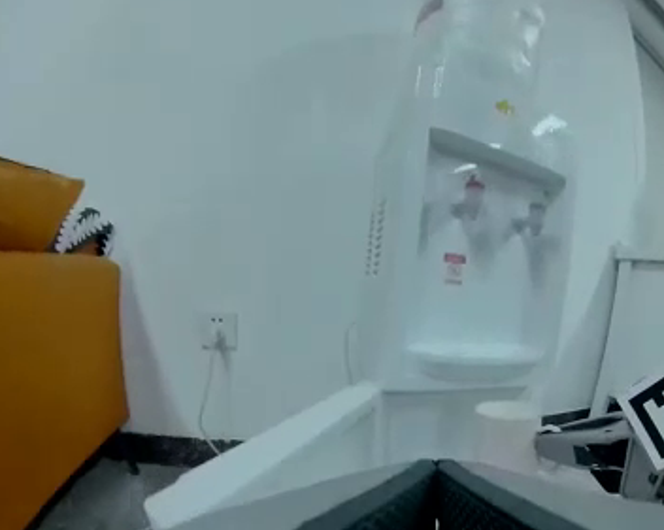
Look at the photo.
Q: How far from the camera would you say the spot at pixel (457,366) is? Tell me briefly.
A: 31.7 cm.
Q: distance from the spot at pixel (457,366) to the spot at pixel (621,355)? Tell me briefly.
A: I'd say 99.1 cm.
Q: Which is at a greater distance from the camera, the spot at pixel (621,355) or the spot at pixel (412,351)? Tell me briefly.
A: the spot at pixel (621,355)
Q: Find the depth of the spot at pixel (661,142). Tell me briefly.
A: The spot at pixel (661,142) sits about 94.9 cm away.
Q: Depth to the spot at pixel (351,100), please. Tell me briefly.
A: Around 72.5 cm.
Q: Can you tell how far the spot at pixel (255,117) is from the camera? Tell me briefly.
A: Roughly 71.4 cm from the viewpoint.
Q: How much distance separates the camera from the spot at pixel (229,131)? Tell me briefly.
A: The spot at pixel (229,131) sits about 71.0 cm away.
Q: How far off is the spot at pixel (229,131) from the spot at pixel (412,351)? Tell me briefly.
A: 67.3 cm or so.
